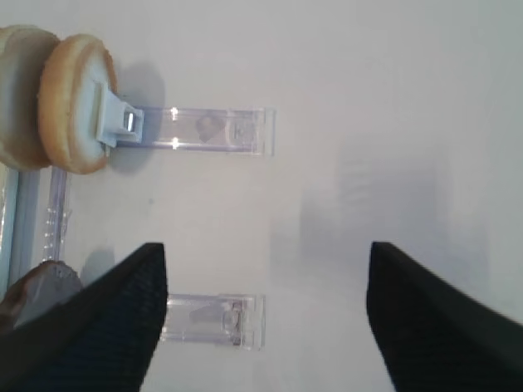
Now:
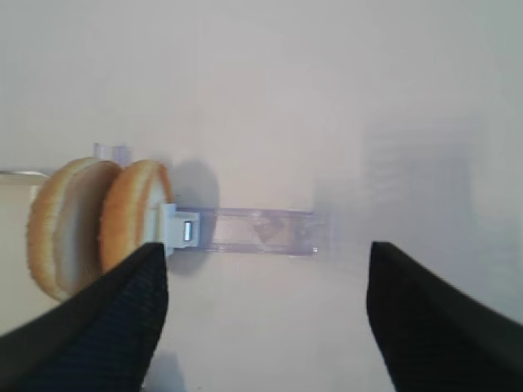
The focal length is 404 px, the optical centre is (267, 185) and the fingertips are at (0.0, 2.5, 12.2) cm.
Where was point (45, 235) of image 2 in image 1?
out of view
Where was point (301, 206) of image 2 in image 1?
[244, 107]
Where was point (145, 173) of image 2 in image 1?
[86, 39]
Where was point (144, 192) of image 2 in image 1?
[83, 53]
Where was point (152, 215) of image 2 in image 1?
[92, 87]
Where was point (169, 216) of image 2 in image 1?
[111, 100]
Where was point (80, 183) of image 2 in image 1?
[22, 42]
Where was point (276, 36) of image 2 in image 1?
out of view
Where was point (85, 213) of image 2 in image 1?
[25, 71]
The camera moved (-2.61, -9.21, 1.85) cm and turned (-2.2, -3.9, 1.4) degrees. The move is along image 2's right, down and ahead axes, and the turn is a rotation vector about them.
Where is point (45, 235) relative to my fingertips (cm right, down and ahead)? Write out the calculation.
Match in image 1: out of view, so can't triangulate
Depth: about 21.4 cm
Right of the camera = (x - centre x) * depth / focal length = (45 - 267) * 21.4 / 404 = -11.8 cm
Down from the camera = (y - centre y) * depth / focal length = (235 - 185) * 21.4 / 404 = 2.6 cm
From the fingertips = (right, down, depth) - fingertips = (-11.8, 2.6, 21.4) - (0.0, 2.5, 12.2) = (-11.8, 0.1, 9.2) cm
Between the fingers? no
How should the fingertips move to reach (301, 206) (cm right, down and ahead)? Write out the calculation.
Match in image 1: (244, 107)
Lens distortion: small
With the camera's turn undone = (244, 107) rotated by (2.2, 3.9, -1.4) degrees = (269, 91)
Disparity in y = 91 - 206 = -115 px
Pixels from centre = 91 - 185 = -94 px
Depth = (focal length * move down - pixels from centre * move ahead) / disparity = (404 * (-9.21) - (-94) * 1.85) / (-115) = (-3720.84 - (-173.9)) / (-115) = -3546.94 / (-115) = 30.8 cm
Right of the camera = (x - centre x) * depth / focal length = (301 - 267) * 30.8 / 404 = 2.6 cm
Down from the camera = (y - centre y) * depth / focal length = (206 - 185) * 30.8 / 404 = 1.6 cm
From the fingertips = (right, down, depth) - fingertips = (2.6, 1.6, 30.8) - (0.0, 2.5, 12.2) = (2.6, -0.9, 18.6) cm
Between the fingers? no
